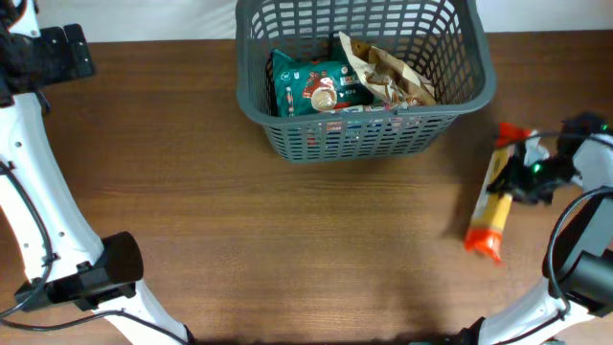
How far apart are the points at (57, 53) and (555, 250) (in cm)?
66.8
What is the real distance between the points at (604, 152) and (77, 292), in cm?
69.2
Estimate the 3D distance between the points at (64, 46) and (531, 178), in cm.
76.2
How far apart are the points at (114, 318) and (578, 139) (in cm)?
70.7
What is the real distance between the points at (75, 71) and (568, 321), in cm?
70.5
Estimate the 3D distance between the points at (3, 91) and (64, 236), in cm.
14.4
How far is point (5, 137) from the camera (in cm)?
39.8
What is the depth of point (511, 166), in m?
0.800
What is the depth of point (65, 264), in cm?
43.3
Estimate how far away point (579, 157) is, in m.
0.642
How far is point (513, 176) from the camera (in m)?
0.795
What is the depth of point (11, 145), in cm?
40.1
